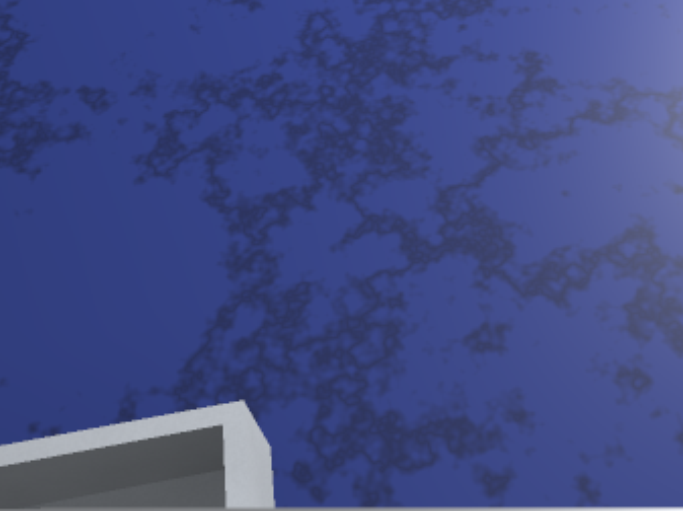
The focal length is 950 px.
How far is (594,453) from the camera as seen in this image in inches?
8.11

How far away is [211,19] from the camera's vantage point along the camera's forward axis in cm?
29.4

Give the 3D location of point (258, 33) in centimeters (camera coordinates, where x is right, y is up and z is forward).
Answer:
(-2.5, 6.7, 28.8)

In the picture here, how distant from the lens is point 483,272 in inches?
9.19

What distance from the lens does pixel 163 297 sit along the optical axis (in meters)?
0.244

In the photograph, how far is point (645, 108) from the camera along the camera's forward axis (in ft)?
0.828

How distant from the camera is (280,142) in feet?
0.868

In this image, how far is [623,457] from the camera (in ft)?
0.671

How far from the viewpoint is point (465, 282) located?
0.233 metres

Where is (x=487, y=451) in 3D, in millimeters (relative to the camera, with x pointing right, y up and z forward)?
(32, -43, 210)

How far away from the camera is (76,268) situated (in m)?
0.252

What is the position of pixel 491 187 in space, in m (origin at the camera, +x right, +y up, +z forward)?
(0.039, 0.018, 0.246)
